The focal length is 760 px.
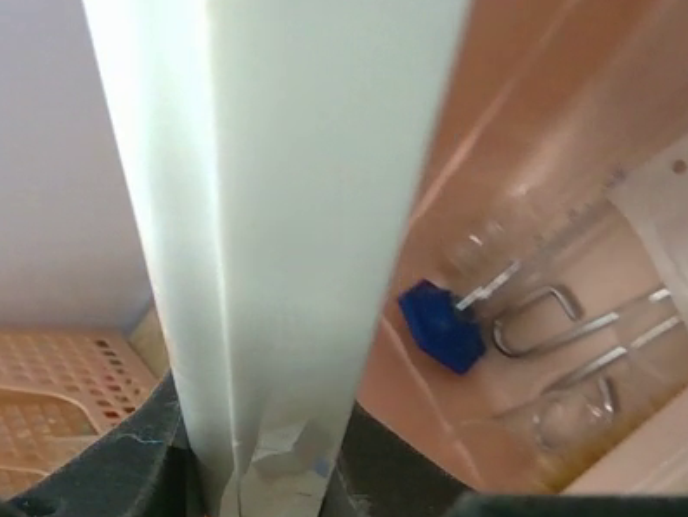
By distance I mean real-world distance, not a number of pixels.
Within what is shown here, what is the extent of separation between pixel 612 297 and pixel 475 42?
5.15 inches

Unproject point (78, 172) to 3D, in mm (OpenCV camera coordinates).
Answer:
(-209, -68, 575)

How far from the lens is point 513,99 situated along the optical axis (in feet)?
1.213

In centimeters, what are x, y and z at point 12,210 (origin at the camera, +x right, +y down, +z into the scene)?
(-26.9, -3.9, 58.7)

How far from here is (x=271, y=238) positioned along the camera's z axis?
0.211 feet

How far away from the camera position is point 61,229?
627 millimetres

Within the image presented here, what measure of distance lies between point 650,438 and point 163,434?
135 mm

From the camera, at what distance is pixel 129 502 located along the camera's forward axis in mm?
71

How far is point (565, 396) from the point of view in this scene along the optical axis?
1.220 ft

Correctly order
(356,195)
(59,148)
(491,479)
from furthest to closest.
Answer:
(59,148) → (491,479) → (356,195)

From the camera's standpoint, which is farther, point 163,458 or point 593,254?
point 593,254

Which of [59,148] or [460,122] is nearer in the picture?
[460,122]

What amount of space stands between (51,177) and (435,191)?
32.6 centimetres

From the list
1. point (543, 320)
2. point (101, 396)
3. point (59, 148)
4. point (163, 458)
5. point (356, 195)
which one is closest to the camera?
point (356, 195)

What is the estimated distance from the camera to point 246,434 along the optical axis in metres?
0.086

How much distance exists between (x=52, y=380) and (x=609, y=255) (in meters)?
0.502

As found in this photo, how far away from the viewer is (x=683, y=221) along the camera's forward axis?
316mm

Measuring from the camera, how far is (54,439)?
0.707 meters

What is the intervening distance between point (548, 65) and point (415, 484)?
12.36 inches

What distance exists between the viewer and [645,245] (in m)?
0.329

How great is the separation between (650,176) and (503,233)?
0.299 ft

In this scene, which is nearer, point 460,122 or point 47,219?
point 460,122

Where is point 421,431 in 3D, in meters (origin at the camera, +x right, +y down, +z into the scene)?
(0.036, 0.082, 0.362)
